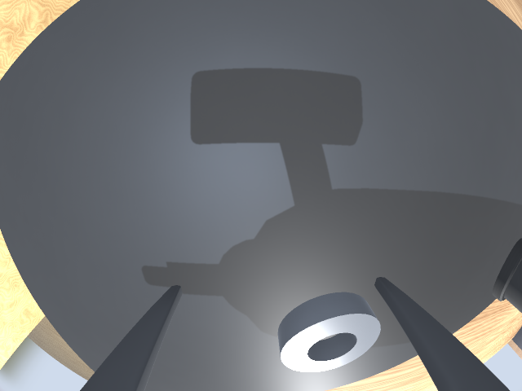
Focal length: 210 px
required lateral move for the roll of tape at (325, 323): right
distance from fingertips to the point at (142, 22): 5.9 in
the roll of tape at (325, 323) vertical misalignment, end effector frame: 0.9 in down
the point at (124, 169) axial distance ahead of gripper: 0.6 in
the point at (124, 169) left/right from fingers: 3.0 in to the left
gripper advance to level with the point at (359, 287): 0.6 in
gripper line-up move for the point at (359, 287): 2.0 in to the right; 0.7 in down
